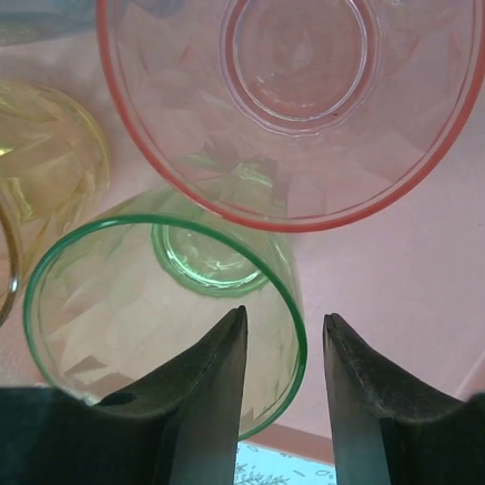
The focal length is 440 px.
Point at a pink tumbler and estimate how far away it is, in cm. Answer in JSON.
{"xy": [299, 101], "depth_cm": 18.1}
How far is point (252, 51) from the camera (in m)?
0.174
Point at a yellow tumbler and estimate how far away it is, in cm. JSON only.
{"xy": [0, 189], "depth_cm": 11.0}
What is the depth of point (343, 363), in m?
0.097
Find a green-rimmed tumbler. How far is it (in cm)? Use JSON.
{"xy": [155, 300], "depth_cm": 21.6}
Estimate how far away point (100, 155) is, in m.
0.184
